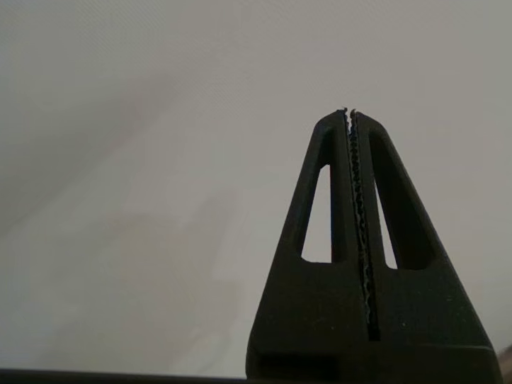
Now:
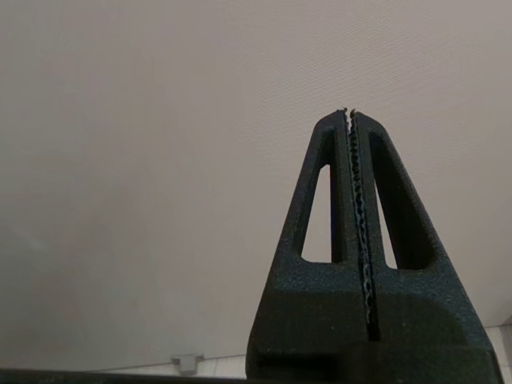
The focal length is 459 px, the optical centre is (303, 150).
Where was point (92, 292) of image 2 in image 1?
out of view
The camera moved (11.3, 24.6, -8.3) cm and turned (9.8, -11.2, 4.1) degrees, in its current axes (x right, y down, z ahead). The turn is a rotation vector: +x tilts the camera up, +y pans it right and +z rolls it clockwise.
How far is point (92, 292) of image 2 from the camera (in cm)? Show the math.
Same point in image 1: out of view, so can't triangulate
Estimated depth ≈ 63.8 cm
